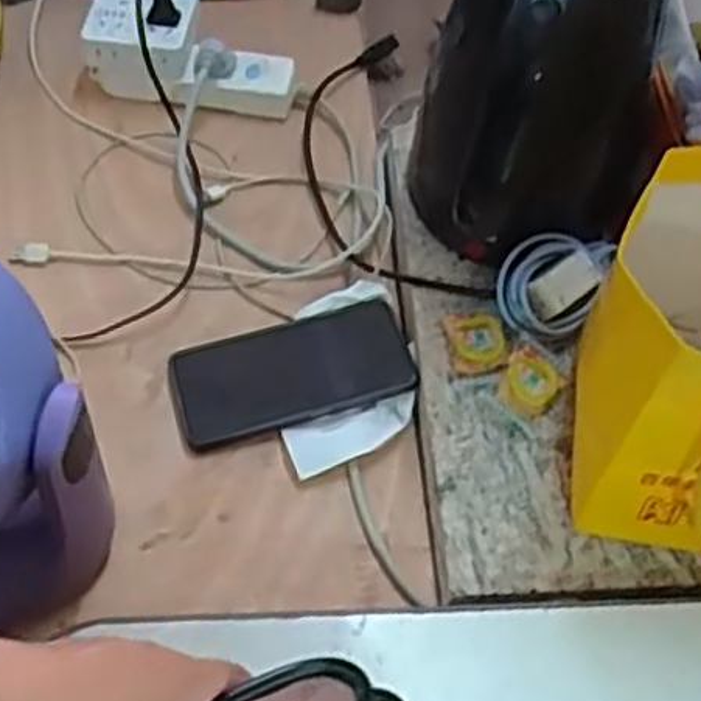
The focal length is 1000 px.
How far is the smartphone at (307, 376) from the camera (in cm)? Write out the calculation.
Edge pixels: (173, 408), (405, 341)
Actual span across the line of sight ≈ 16.6 cm
Span in pixels = sqrt((405 - 173)^2 + (408 - 341)^2) = 241 px
Distance = focal length * actual span / span in pixels = 1000 * 16.6 / 241 = 68.9 cm
